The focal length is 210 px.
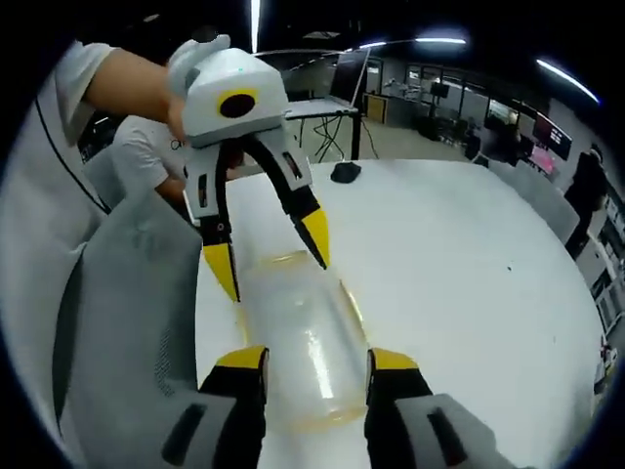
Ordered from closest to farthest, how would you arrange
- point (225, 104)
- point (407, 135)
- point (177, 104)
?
point (225, 104) → point (177, 104) → point (407, 135)

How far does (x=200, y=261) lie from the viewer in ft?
1.07

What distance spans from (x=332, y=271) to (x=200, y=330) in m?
0.21

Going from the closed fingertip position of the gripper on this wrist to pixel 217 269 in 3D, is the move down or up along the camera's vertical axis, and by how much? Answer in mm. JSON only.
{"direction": "up", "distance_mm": 40}

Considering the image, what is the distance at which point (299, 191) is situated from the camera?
0.528 feet

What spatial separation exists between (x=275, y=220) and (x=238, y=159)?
219 mm

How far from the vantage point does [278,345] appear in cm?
23.2

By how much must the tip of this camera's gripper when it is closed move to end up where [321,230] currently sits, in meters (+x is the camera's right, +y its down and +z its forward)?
(-0.005, -0.070, 0.041)

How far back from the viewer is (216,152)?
0.449 feet

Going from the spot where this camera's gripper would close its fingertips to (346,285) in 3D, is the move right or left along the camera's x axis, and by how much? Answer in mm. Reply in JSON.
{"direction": "right", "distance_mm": 36}

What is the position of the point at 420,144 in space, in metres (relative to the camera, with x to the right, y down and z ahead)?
(1.862, -1.821, 2.902)

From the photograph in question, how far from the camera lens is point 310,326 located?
0.25 meters

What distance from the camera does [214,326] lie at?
246 millimetres

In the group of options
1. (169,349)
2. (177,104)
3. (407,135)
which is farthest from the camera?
(407,135)

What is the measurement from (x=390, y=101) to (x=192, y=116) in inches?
189.80

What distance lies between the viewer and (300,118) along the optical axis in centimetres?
55.8

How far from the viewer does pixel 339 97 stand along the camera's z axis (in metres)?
0.63

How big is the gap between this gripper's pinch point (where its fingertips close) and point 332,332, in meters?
0.13

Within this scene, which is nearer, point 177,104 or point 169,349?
point 177,104

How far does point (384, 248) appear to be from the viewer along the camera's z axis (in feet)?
1.11

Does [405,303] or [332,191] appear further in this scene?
[332,191]

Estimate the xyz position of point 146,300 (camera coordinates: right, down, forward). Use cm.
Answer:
(-23.8, 7.4, 21.6)

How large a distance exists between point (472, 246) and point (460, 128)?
4.71 metres

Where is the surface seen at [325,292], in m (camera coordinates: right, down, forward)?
(0.017, 0.062, 0.284)

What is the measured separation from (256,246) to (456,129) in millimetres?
4947

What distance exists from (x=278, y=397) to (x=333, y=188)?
1.421 feet

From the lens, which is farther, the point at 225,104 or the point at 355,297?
the point at 355,297
